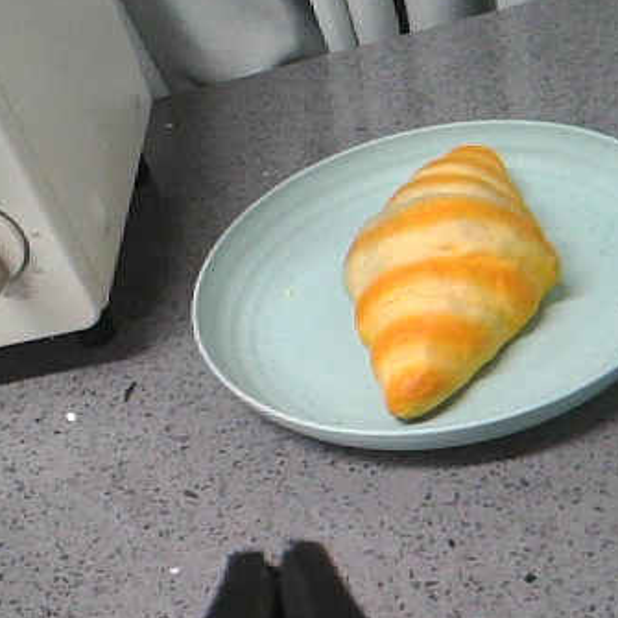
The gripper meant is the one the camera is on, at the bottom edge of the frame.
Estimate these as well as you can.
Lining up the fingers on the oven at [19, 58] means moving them 101 mm to the left and 60 mm up.
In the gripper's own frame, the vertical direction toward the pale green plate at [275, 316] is down.
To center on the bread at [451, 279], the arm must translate right.
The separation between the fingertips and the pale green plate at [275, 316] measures 291 mm.
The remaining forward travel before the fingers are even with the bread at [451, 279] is 222 mm.
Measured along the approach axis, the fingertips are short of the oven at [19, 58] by 284 mm.
